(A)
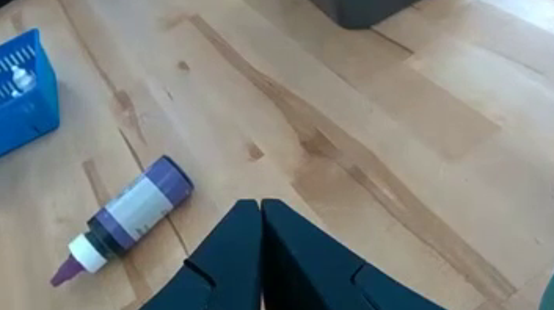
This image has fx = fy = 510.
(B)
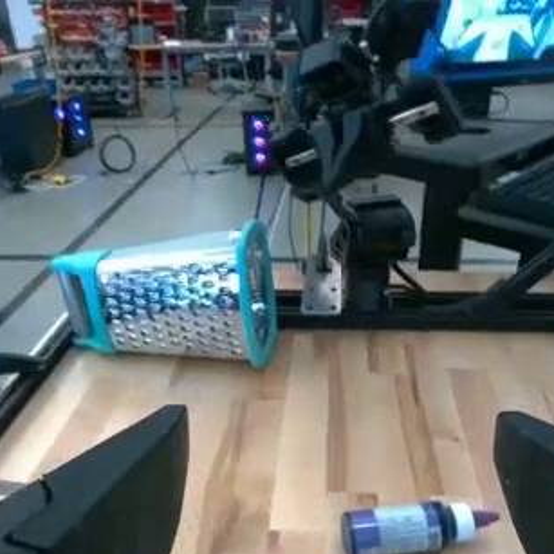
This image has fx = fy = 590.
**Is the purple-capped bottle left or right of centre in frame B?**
Right.

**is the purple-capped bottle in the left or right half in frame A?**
Left.

